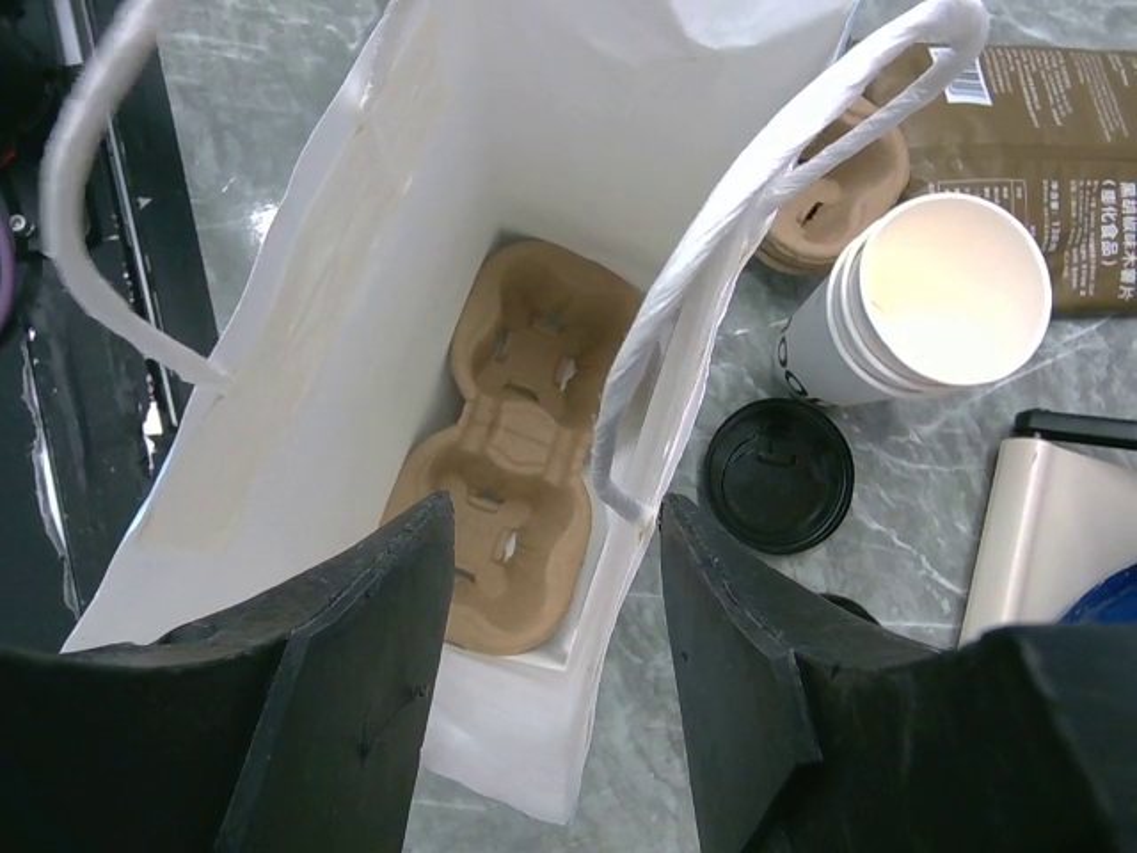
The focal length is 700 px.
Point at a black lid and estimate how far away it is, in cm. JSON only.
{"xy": [779, 461], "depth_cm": 42.3}
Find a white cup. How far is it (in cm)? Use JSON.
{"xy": [930, 306], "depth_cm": 30.5}
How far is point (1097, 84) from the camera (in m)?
0.464
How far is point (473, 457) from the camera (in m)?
0.348
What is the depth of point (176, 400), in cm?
41.1
